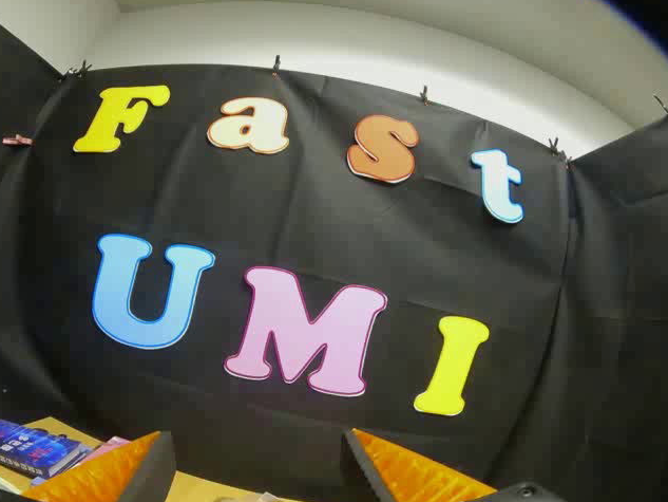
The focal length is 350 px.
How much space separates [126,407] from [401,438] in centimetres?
74.1

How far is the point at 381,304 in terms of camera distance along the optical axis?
0.822 m

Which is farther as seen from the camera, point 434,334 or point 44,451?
point 434,334

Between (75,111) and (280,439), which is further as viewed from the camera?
(75,111)

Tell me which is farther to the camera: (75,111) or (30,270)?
(75,111)

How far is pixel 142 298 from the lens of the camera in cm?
77.4

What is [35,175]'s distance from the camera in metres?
0.830

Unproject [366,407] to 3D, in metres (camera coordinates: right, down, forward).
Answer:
(0.095, 0.429, 0.765)

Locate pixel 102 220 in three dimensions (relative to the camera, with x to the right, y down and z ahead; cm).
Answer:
(-63.4, -12.1, 81.2)

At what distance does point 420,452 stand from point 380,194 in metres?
0.778

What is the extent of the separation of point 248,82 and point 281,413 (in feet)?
3.542

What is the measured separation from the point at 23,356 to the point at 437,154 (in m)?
1.425

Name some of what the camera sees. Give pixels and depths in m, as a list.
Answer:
- book (23, 447): 0.369 m

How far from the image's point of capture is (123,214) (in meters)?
0.820

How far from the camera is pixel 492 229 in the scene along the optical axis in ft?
2.930

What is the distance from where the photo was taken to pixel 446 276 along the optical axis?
0.857m

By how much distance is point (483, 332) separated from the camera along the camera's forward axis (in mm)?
836

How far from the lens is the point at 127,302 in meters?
0.767
